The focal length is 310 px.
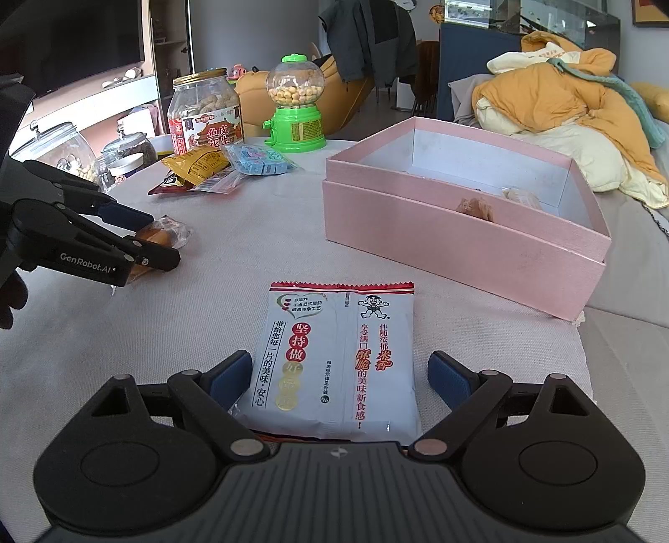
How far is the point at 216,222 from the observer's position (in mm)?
272

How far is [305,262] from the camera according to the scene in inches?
8.78

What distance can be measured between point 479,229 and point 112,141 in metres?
0.84

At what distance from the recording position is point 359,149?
0.24 m

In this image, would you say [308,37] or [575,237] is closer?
[575,237]

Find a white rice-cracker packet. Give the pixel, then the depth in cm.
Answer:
[339,359], 14.0 cm

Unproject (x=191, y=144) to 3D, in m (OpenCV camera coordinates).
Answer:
(-0.219, -0.204, 0.391)

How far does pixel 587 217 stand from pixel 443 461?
9.07 inches

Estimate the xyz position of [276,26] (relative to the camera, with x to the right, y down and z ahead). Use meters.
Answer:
(-0.809, -3.275, 2.930)

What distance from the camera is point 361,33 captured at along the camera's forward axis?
1.04 meters

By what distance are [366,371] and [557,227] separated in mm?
135

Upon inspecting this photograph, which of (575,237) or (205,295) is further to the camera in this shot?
(205,295)

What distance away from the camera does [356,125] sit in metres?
2.54

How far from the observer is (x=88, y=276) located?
0.13 m

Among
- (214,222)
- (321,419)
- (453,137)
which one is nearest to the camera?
(321,419)

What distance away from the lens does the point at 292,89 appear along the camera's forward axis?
0.37 m

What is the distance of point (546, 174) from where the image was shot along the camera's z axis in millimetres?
279

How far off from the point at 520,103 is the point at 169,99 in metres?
2.47
